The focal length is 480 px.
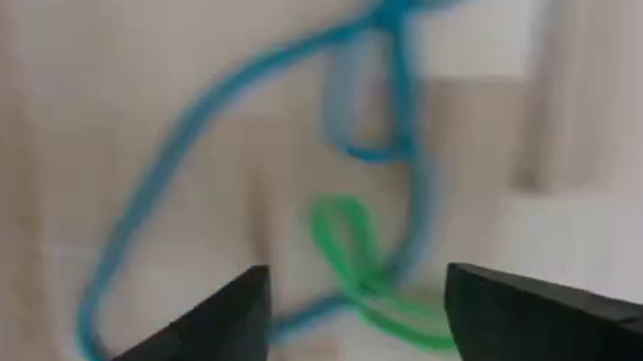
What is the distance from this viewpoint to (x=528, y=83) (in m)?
0.127

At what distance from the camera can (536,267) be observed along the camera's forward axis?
145 millimetres

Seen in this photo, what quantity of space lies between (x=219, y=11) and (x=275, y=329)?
0.083 meters

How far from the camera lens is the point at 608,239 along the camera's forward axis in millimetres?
148

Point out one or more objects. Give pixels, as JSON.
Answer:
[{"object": "green band", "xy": [365, 279]}]

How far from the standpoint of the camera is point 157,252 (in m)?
0.117

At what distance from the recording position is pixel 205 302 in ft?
0.273

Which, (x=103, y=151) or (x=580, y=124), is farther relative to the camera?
(x=580, y=124)

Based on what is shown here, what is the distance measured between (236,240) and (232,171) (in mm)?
18

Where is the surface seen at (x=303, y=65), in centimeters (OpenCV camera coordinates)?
(-0.4, -2.7, 11.3)

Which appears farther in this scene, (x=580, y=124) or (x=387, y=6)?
(x=580, y=124)

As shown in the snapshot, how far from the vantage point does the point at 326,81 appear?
0.115 meters

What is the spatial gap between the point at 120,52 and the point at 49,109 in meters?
0.020

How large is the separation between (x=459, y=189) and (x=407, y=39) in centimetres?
4.3

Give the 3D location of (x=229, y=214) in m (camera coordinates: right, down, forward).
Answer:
(-0.023, 0.009, 0.119)

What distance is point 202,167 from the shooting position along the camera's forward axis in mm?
114

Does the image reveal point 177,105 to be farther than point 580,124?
No

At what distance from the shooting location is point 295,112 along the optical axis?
0.379ft
